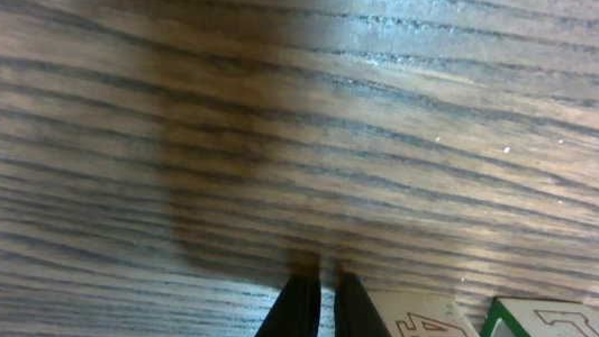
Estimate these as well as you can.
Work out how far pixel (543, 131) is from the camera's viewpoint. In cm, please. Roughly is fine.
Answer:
9 cm.
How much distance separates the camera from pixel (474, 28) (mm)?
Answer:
81 mm.
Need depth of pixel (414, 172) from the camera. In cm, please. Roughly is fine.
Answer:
9 cm.
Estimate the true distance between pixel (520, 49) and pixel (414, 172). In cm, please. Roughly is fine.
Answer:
4 cm.
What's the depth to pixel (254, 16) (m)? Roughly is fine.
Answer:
0.08 m.
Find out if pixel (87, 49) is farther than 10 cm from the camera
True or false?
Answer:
False.
